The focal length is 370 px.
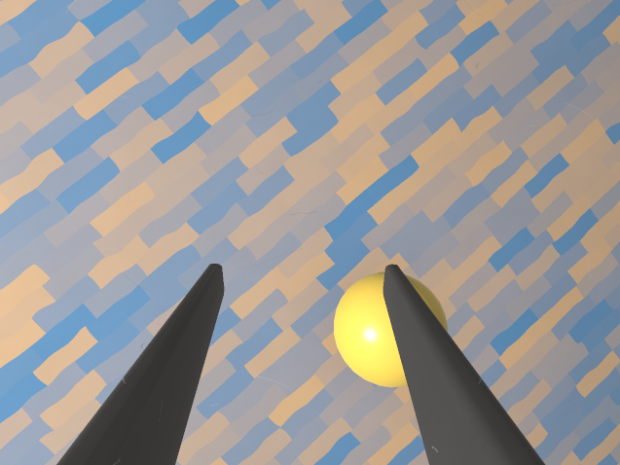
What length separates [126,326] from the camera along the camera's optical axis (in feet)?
0.761

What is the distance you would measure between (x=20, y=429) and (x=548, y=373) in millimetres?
359

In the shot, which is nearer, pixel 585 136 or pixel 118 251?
pixel 118 251

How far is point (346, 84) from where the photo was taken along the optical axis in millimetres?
250

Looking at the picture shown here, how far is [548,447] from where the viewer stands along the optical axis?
0.905ft

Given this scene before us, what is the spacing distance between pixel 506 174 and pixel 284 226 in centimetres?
16.6

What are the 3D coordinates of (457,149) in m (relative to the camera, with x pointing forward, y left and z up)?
(0.262, -0.105, 0.059)

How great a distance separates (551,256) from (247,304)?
0.738 feet

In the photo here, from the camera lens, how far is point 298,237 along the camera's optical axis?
0.247 metres

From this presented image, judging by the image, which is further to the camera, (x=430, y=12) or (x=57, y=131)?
(x=430, y=12)

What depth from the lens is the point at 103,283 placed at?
0.230m

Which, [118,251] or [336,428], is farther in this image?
[336,428]

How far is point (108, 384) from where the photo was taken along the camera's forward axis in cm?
23.1

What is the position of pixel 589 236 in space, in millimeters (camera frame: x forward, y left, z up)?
(278, -211, -3)

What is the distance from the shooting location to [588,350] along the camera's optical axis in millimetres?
279

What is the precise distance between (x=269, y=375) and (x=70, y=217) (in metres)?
0.161

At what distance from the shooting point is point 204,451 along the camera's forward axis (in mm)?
240
